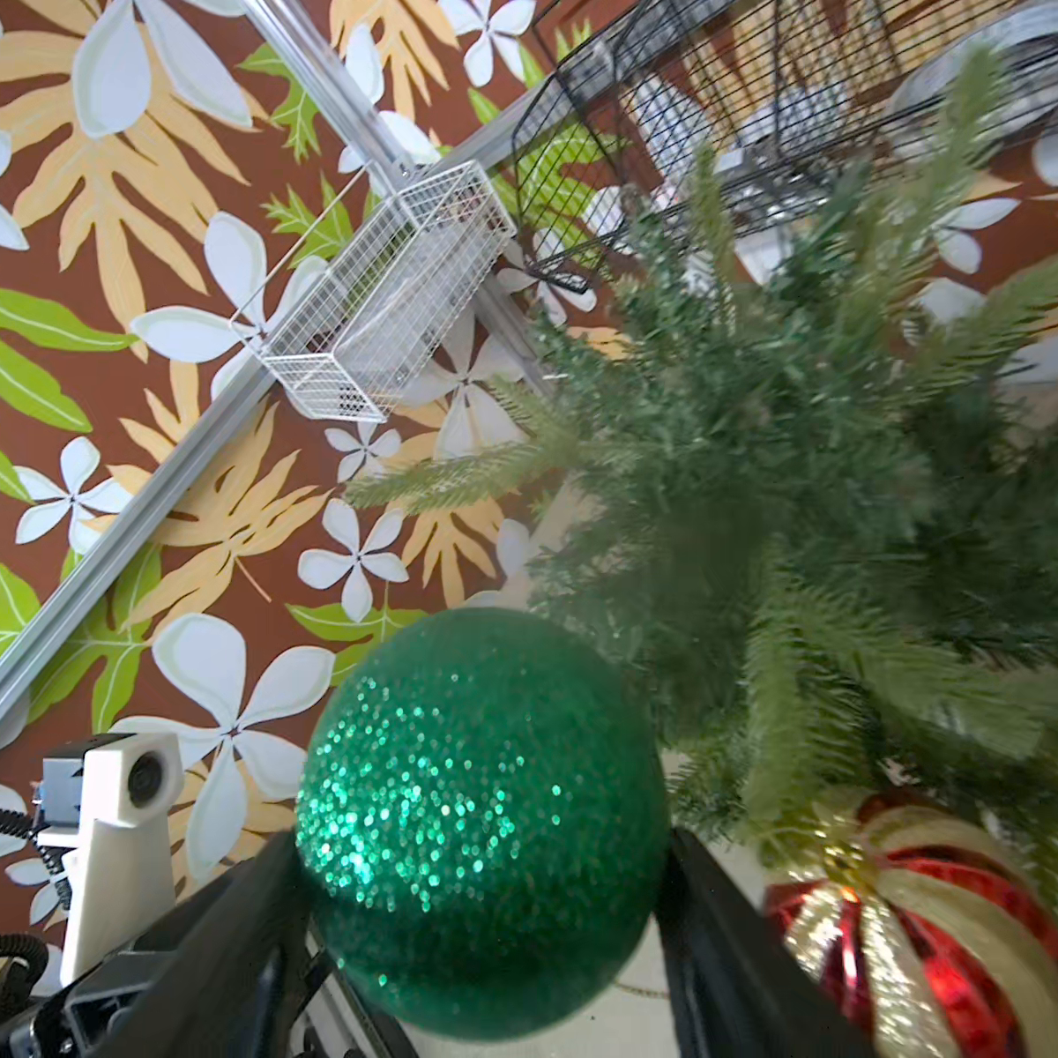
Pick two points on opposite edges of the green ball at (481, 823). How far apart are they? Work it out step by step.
Physical span ≈ 5.4 cm
Edge pixels: (302, 780), (663, 868)
Span in pixels = √((663 − 302)² + (868 − 780)²) = 372 px
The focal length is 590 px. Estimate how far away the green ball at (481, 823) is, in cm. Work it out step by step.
Distance from the camera = focal length × physical span / span in pixels = 590 × 5.4 / 372 = 8.6 cm
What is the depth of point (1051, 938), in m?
0.151
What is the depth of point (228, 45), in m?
0.619
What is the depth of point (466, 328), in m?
0.821
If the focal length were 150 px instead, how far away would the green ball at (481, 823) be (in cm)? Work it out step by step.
Distance from the camera = focal length × physical span / span in pixels = 150 × 5.4 / 372 = 2.2 cm
